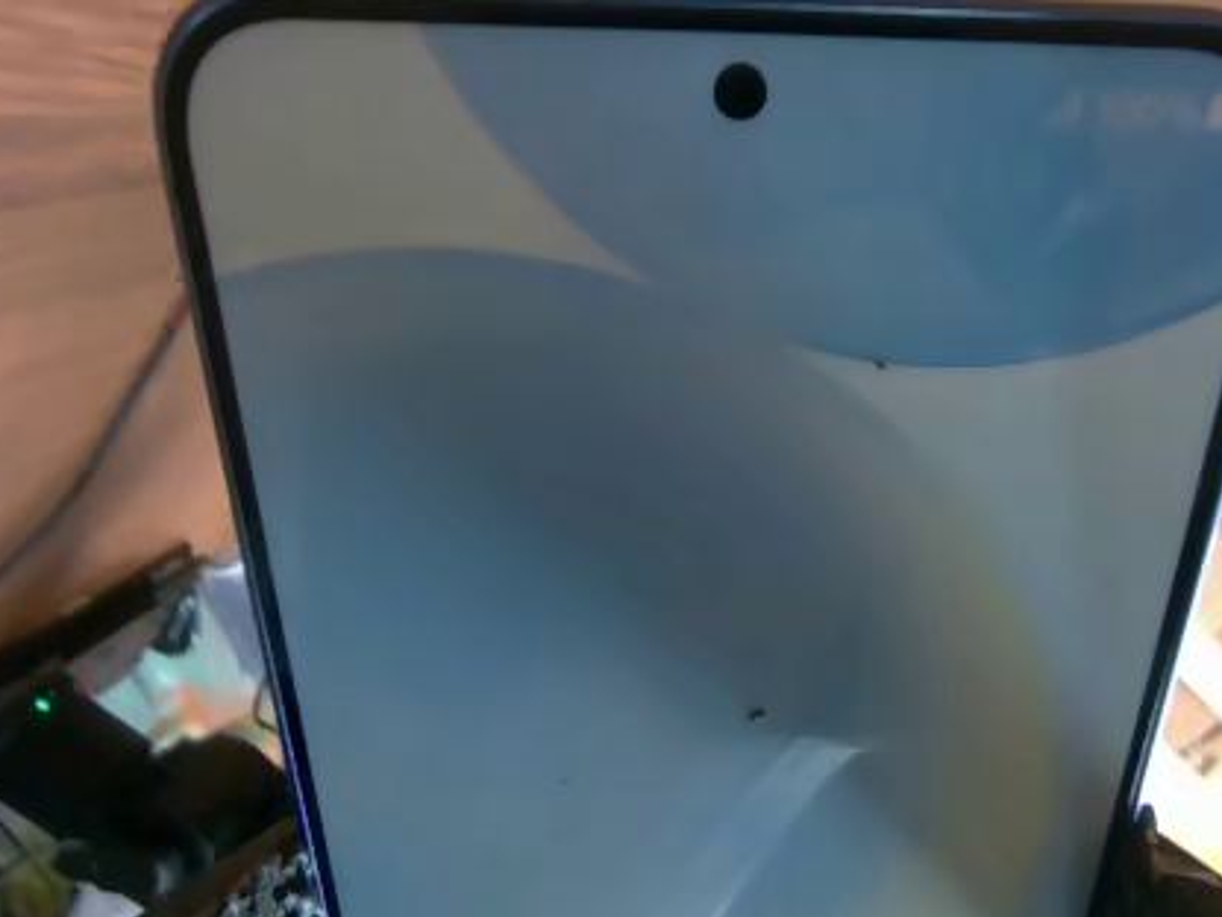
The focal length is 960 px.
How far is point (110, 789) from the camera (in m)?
0.47
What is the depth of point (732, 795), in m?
0.08
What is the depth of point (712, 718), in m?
0.08
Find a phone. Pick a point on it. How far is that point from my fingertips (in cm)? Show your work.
Where the fingertips would meet: at (725, 868), depth ≈ 9.5 cm
Phone: at (732, 559), depth ≈ 7.3 cm
Ahead = object depth - fingertip depth = 7.3 - 9.5 = -2.2 cm
Right of the fingertips ≈ 0.1 cm
Down from the fingertips ≈ -3.2 cm
Straight-line distance = √(ahead² + right² + down²) = √((-2.2)² + 0.1² + (-3.2)²) = 3.9 cm
